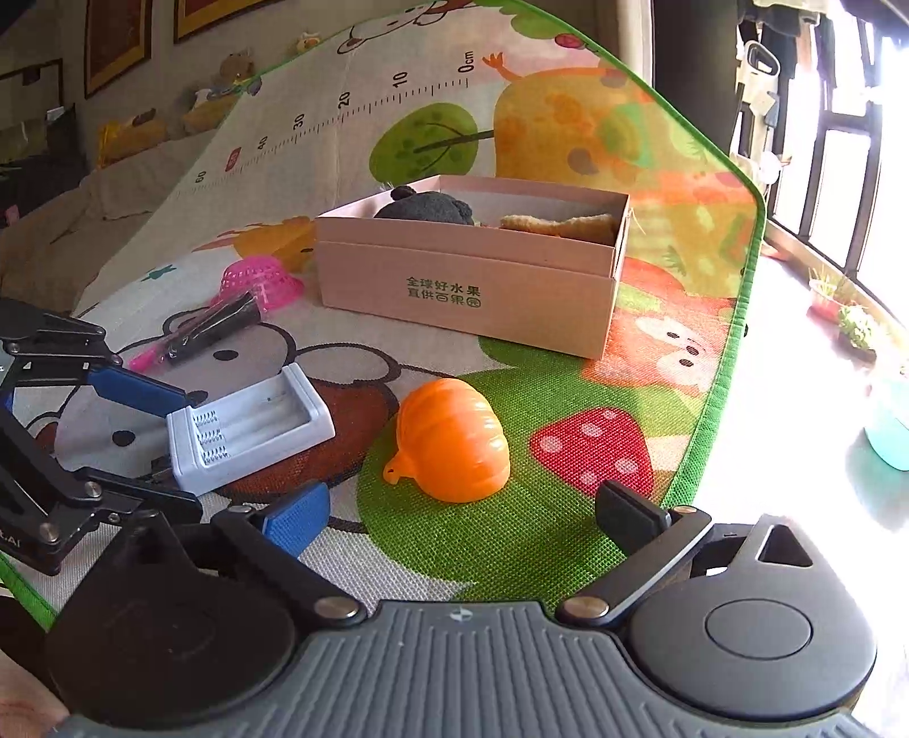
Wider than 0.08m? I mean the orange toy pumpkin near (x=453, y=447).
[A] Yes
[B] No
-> [B] No
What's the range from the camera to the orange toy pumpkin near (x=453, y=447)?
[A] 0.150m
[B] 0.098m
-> [A] 0.150m
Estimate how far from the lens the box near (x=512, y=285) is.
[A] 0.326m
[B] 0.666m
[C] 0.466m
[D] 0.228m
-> [D] 0.228m
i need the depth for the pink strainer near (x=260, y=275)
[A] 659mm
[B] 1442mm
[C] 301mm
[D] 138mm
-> [C] 301mm
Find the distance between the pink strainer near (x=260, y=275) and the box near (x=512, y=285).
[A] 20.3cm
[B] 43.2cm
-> [A] 20.3cm
